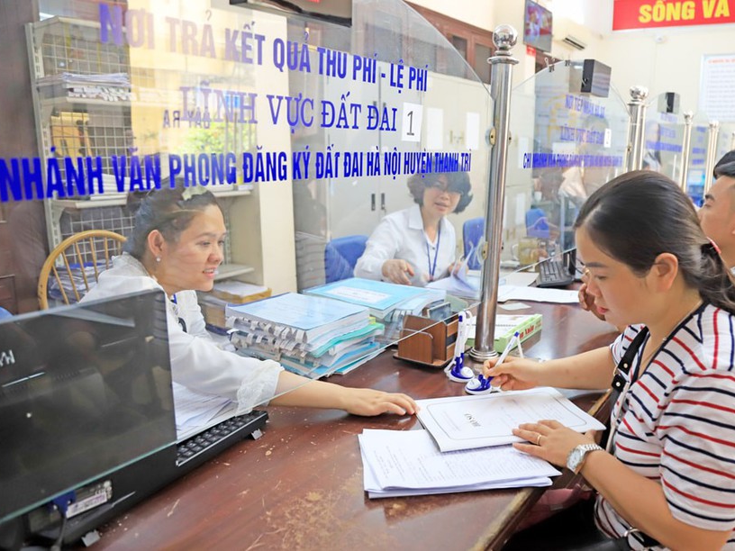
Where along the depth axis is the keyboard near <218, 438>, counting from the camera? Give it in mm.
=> ~1248 millimetres
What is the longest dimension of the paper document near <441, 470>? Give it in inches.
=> ~12.9 inches
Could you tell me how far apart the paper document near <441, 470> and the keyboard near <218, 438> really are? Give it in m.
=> ~0.381 metres
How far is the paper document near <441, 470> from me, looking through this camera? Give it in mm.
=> ~1216 millimetres
